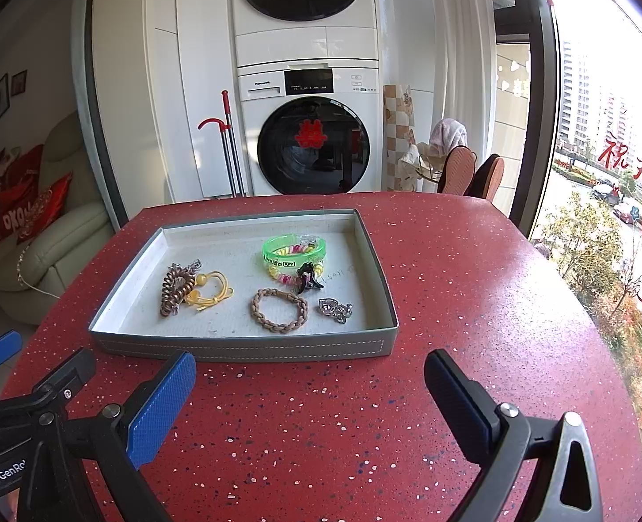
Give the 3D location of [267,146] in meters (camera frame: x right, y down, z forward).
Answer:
(-0.228, -0.505, 1.110)

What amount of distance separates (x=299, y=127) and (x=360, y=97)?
292 millimetres

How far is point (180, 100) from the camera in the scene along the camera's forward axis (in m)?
0.93

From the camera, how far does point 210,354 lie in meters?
0.20

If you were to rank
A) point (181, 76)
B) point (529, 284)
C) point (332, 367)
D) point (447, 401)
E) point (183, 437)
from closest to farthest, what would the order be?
point (447, 401)
point (183, 437)
point (332, 367)
point (529, 284)
point (181, 76)

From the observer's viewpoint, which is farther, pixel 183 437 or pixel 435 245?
pixel 435 245

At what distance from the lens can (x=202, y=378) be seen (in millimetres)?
198

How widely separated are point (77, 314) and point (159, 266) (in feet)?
0.48

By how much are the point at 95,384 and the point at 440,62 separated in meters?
1.39

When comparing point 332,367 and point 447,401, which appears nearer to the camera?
point 447,401

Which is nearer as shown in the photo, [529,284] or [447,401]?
[447,401]

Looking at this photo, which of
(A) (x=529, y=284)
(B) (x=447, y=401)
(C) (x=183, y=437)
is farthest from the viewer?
(A) (x=529, y=284)

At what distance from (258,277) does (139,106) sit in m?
0.91

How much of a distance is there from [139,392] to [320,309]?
0.20 meters

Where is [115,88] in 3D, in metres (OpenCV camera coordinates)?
(-0.740, -0.654, 0.627)

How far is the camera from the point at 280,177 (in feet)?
3.95

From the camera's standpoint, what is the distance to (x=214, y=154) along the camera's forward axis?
3.706 ft

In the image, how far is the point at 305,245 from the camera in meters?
0.34

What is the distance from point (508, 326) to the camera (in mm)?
227

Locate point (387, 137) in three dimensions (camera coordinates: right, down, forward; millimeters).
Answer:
(316, -581, 1160)

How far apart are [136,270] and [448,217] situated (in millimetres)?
474

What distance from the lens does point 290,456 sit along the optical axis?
147mm

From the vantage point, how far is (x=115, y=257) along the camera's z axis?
1.201 ft
